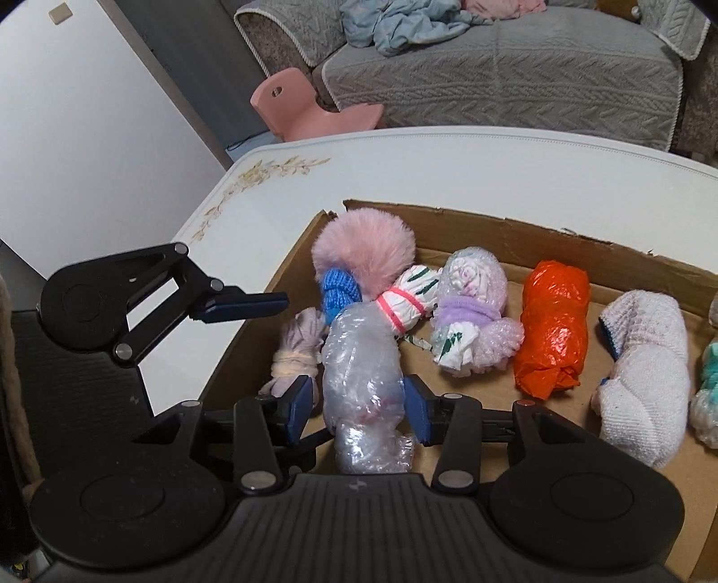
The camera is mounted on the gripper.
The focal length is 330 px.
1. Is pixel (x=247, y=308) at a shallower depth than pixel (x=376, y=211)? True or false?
True.
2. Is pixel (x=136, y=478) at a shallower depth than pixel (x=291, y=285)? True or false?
True.
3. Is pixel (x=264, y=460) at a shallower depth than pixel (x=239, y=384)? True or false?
True.
